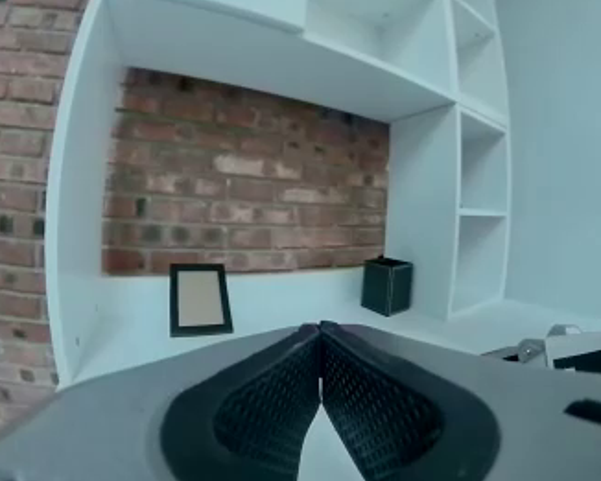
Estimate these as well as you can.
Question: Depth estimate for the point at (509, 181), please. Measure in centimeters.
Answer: Looks like 67 centimeters.

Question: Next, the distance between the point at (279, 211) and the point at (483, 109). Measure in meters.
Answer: I'd say 0.59 meters.

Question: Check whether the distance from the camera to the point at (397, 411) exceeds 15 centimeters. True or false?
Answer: False

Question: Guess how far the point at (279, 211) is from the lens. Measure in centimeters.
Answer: Approximately 70 centimeters.

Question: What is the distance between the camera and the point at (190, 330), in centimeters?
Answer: I'd say 48 centimeters.

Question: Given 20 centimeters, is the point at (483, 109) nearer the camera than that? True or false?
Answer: False

